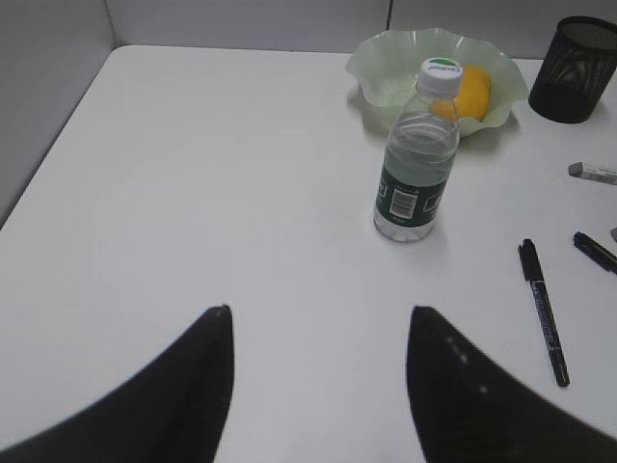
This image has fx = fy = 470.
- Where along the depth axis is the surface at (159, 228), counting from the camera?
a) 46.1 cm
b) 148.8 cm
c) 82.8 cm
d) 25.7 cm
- a) 46.1 cm
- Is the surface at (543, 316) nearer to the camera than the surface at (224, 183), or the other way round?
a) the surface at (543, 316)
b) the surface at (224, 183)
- a) the surface at (543, 316)
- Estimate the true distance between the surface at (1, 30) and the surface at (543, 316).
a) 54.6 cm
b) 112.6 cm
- a) 54.6 cm
